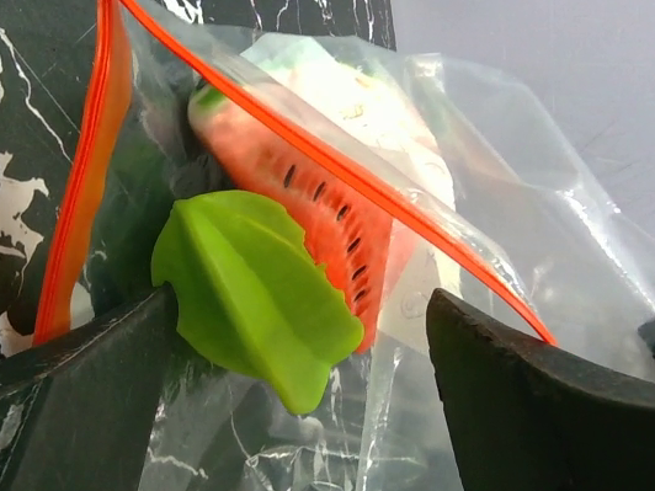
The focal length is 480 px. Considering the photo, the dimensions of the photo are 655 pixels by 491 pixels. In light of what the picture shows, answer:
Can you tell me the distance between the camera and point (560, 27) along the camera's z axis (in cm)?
52.3

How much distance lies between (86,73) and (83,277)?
57mm

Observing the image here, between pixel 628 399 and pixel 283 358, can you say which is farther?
pixel 283 358

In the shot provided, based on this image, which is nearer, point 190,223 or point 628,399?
point 628,399

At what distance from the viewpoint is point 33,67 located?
0.115 metres

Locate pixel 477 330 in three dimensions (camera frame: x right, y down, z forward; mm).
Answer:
(32, 18, 106)

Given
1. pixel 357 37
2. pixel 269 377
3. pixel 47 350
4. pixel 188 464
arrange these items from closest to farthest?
pixel 47 350 → pixel 269 377 → pixel 188 464 → pixel 357 37

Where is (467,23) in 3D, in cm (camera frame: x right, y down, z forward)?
(15.8, -25.1, 54.6)

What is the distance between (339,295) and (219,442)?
8.6 cm

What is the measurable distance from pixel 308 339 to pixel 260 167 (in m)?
0.054

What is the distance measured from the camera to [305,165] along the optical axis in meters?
0.138

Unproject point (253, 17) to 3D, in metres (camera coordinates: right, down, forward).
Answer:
(-0.035, -0.107, 0.223)

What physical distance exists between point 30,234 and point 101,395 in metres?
0.046

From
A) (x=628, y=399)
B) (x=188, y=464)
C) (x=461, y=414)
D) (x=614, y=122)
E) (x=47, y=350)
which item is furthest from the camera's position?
(x=614, y=122)

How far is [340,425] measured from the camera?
0.312 meters

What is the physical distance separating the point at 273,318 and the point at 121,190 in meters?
0.060

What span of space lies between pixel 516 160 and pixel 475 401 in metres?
0.528

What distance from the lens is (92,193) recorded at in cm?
13.2

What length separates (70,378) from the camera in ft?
0.271

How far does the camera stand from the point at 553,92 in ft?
1.795

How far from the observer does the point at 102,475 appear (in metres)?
0.097

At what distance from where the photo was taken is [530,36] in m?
0.534

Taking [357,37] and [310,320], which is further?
[357,37]
